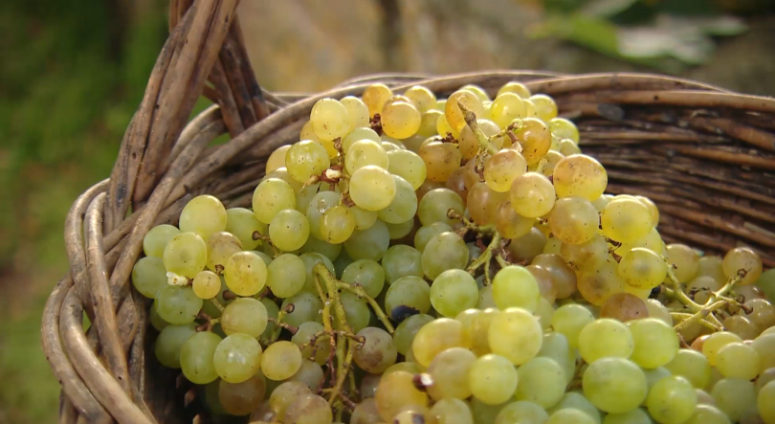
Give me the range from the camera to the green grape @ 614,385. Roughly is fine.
~245 mm
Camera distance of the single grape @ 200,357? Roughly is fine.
~279 mm
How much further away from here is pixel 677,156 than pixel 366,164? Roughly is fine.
~92 mm
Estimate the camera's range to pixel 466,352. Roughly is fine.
~249 mm
